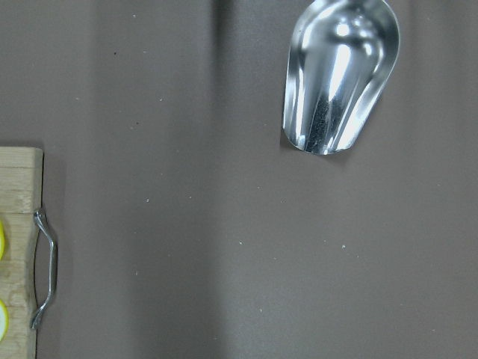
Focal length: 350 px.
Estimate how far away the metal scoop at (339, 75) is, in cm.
32.6
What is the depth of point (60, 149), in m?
0.355
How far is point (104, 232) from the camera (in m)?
0.351
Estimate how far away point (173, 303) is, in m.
0.348
